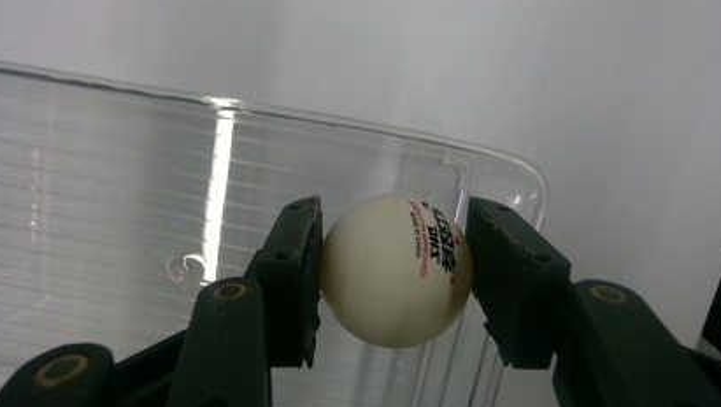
est. distance the point at (688, 209) to the white ping-pong ball @ (393, 271) (cm):
18.2
Euclidean the point at (281, 93)–the point at (27, 334) (cm):
19.1
the white ping-pong ball @ (393, 271) camera depth (cm):
7.5
